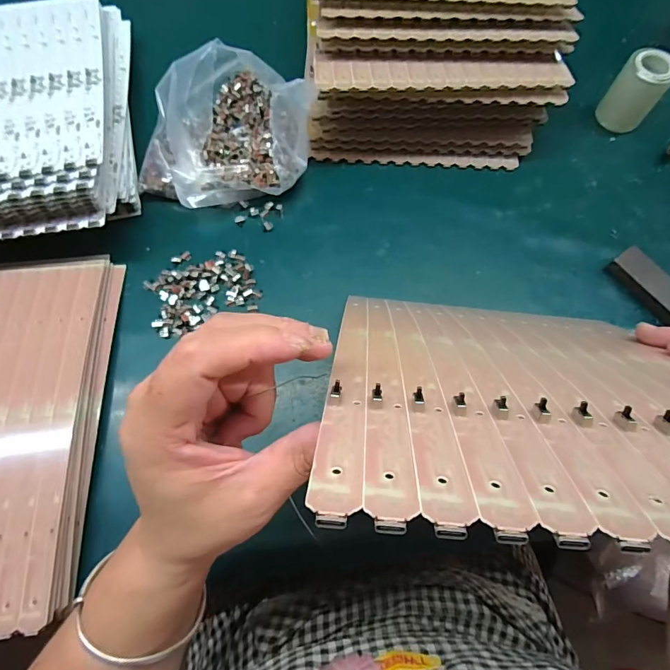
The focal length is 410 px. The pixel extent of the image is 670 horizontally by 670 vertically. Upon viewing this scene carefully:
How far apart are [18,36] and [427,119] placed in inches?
17.54

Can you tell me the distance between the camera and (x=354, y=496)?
0.122m

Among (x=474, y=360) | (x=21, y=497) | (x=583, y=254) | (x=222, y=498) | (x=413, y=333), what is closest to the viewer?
(x=222, y=498)

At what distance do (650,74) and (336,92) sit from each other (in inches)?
12.55

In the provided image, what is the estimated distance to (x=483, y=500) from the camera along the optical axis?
12.2 cm

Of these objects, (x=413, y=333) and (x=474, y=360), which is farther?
(x=413, y=333)

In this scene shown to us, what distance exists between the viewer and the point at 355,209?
42.3cm

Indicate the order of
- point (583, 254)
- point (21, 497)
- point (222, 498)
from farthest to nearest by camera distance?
1. point (583, 254)
2. point (21, 497)
3. point (222, 498)

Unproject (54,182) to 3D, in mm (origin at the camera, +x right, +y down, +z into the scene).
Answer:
(-231, -126, 347)

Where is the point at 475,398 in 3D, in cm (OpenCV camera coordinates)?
(6.3, 2.9, 17.8)

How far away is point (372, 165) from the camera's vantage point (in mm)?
441

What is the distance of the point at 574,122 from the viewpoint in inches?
17.79

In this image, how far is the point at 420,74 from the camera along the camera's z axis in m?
0.376

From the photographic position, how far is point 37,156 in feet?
1.190

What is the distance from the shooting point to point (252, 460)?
172 mm

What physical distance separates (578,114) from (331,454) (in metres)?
0.512

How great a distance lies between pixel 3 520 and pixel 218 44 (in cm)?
40.9

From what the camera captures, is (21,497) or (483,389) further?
(21,497)

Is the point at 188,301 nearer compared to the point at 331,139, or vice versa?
the point at 188,301

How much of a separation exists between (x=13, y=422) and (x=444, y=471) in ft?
1.117

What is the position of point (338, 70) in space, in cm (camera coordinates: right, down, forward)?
(0.4, -24.4, 37.9)

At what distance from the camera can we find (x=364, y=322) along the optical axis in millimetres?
273

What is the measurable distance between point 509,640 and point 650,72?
545mm
